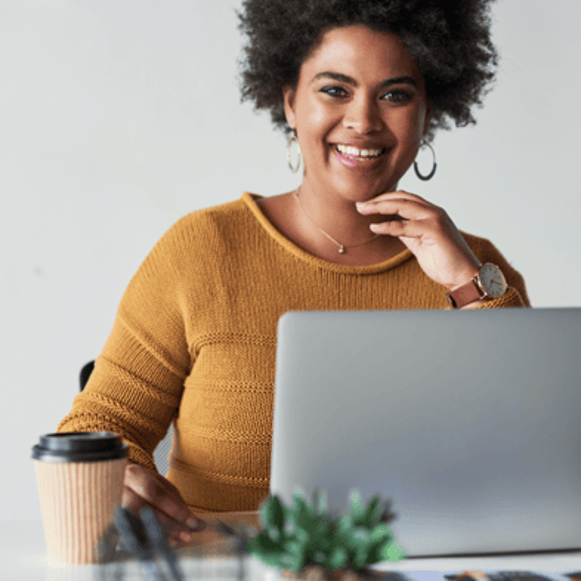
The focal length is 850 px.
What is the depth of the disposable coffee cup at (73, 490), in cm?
82.3
